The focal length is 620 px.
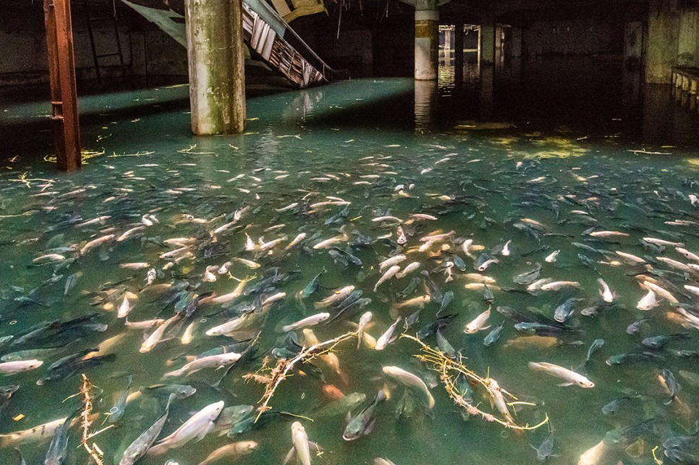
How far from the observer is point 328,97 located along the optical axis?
2418 cm

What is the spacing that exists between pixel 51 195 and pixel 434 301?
6069mm

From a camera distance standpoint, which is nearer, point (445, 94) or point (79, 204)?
point (79, 204)

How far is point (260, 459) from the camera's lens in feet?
10.3

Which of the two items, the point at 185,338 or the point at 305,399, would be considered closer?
the point at 305,399

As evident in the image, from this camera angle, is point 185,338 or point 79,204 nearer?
point 185,338

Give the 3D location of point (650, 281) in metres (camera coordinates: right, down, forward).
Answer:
(2.52, 0.41, 5.15)

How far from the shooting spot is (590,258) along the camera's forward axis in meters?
5.80

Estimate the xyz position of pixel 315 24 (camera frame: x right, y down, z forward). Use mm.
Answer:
(-2108, -12888, 38741)

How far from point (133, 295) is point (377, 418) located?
8.63 ft

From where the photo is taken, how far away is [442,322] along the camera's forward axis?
458cm

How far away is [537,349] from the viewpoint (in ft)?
13.7

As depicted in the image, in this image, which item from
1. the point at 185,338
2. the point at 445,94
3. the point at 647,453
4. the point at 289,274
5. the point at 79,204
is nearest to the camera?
the point at 647,453

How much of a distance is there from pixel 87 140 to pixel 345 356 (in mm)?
11547

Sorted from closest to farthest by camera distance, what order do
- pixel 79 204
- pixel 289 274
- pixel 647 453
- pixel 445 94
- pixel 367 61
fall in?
pixel 647 453 < pixel 289 274 < pixel 79 204 < pixel 445 94 < pixel 367 61

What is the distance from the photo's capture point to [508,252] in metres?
6.06

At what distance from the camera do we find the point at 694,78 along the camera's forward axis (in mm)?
18778

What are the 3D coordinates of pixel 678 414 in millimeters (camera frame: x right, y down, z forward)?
(1809, 1003, 3380)

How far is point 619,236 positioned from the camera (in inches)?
254

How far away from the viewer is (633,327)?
440 centimetres

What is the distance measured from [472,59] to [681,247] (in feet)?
179

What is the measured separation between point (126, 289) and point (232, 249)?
4.07 ft

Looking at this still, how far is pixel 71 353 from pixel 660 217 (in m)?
6.23
